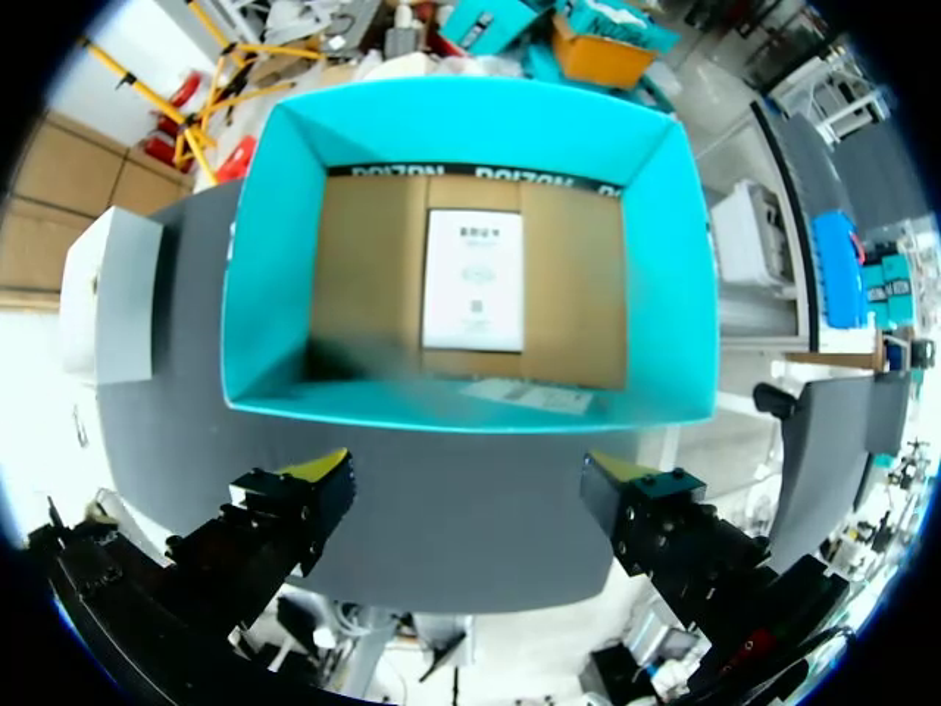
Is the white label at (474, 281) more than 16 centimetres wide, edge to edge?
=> no
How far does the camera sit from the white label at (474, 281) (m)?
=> I'd say 0.347 metres.
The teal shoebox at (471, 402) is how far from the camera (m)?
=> The camera is 0.248 metres from the teal shoebox at (471, 402).
